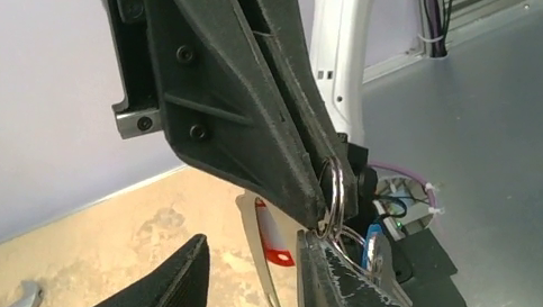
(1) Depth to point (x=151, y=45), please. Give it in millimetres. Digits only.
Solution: 179
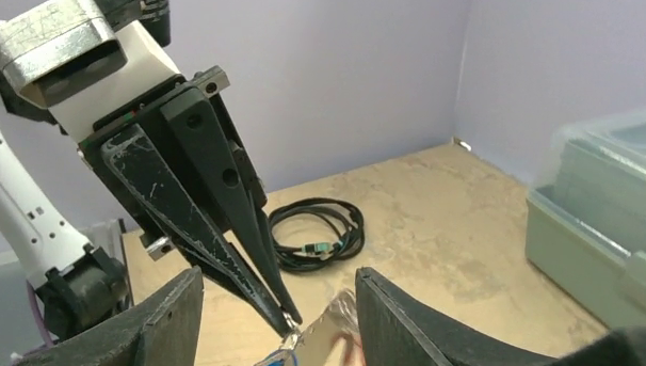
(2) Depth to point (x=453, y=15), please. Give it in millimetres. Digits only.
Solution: 934
